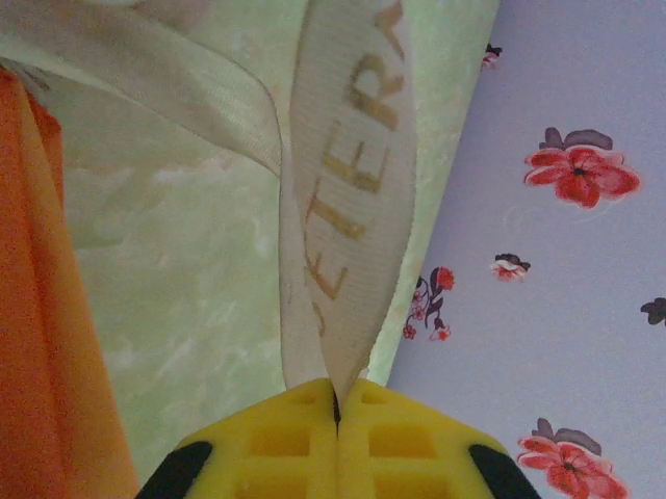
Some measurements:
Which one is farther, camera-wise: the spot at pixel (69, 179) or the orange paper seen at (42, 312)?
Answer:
The spot at pixel (69, 179) is more distant.
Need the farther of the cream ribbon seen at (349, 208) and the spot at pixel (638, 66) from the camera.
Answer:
Farther: the spot at pixel (638, 66)
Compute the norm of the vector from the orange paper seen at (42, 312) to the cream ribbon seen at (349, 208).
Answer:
approx 5.8 centimeters
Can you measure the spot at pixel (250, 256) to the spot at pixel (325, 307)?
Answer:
I'd say 15.1 centimeters.
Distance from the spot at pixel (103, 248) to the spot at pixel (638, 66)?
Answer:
It's about 54.4 centimeters.
